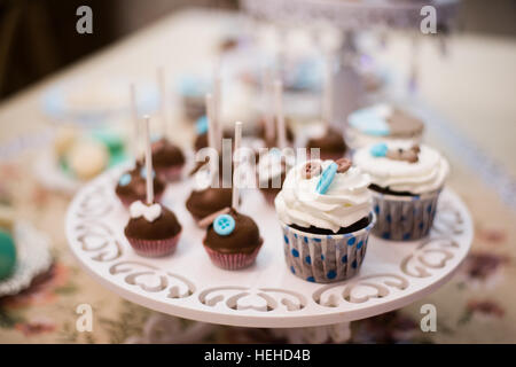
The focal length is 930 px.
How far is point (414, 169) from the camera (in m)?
0.700
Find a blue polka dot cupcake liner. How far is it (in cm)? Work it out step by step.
Pixel: (325, 254)
Edges: (284, 257), (366, 249)
Size in pixels = √((366 − 284)² + (257 − 249)²) = 82 px
Actual size ≈ 5.7 cm
Distance = focal length × actual size ÷ size in pixels = 930 × 5.7 ÷ 82 = 64.6 cm
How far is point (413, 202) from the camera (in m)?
0.703
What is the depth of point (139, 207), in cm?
68.6
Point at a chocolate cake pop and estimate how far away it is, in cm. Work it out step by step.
Pixel: (233, 232)
Edges: (231, 268), (239, 123)
Size in pixels = √((239 − 231)² + (268 − 123)²) = 145 px
Actual size ≈ 10.3 cm
Distance = focal length × actual size ÷ size in pixels = 930 × 10.3 ÷ 145 = 66.1 cm
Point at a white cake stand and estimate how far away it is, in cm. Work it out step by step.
Pixel: (268, 274)
Edges: (72, 250), (447, 278)
Size in pixels = √((447 − 72)² + (278 − 250)²) = 376 px
Actual size ≈ 26.5 cm
Distance = focal length × actual size ÷ size in pixels = 930 × 26.5 ÷ 376 = 65.5 cm
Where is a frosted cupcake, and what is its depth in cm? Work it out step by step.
Pixel: (325, 219)
Edges: (323, 282), (326, 161)
Size in pixels = √((326 − 323)² + (282 − 161)²) = 121 px
Actual size ≈ 8.4 cm
Distance = focal length × actual size ÷ size in pixels = 930 × 8.4 ÷ 121 = 64.6 cm
